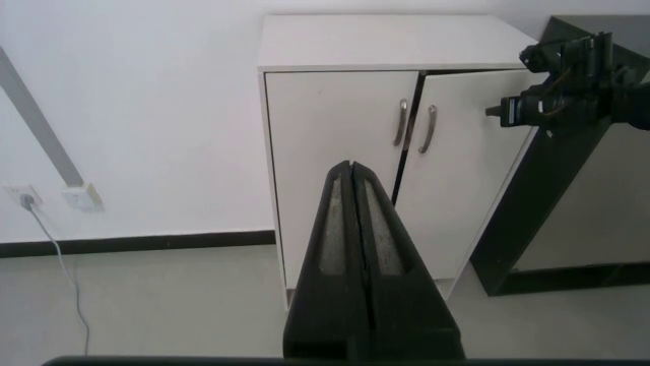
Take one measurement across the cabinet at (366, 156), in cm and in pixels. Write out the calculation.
Real span ≈ 48.0 cm
Edge pixels: (267, 156), (520, 156)
Apparent span = 520 − 267 = 253 px
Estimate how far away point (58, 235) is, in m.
1.040
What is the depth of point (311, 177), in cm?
61.7
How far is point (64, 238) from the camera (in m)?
1.048
